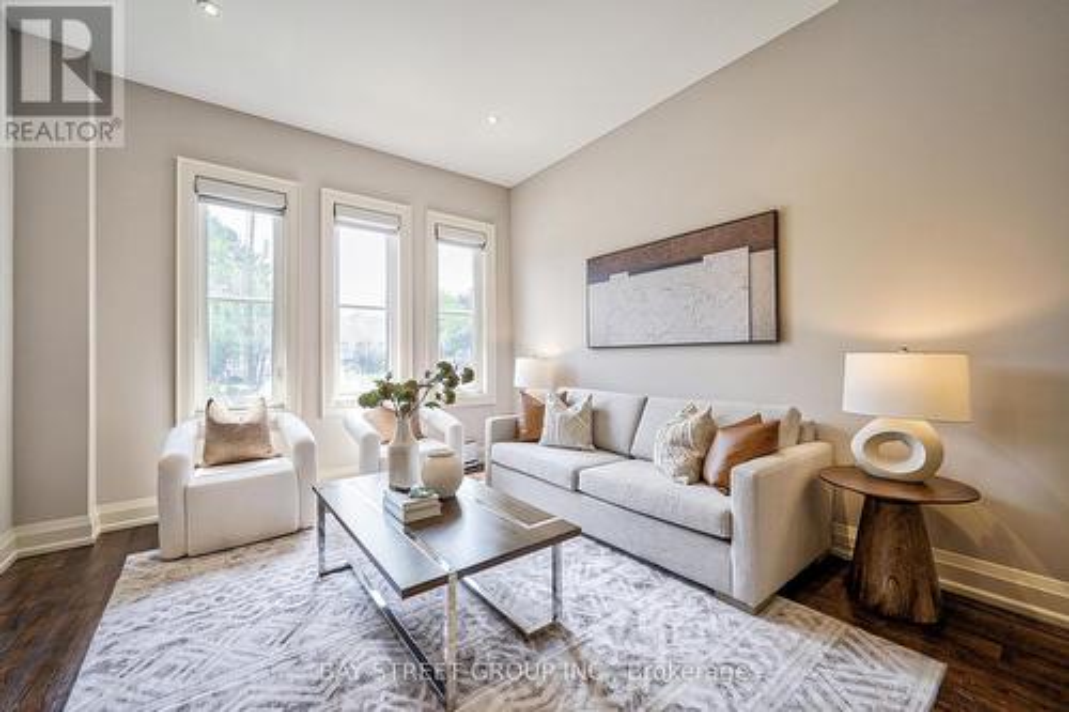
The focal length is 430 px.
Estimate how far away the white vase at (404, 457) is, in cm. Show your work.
Endpoints: (402, 415), (402, 491)
True size ≈ 36.5 cm
Size in pixels = 491 - 415 = 76 px
Distance from the camera = focal length · true size / size in pixels = 430 · 36.5 / 76 = 206.5 cm
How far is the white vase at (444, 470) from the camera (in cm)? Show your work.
Endpoints: (442, 447), (442, 499)
True size ≈ 24.6 cm
Size in pixels = 499 - 447 = 52 px
Distance from the camera = focal length · true size / size in pixels = 430 · 24.6 / 52 = 203.4 cm
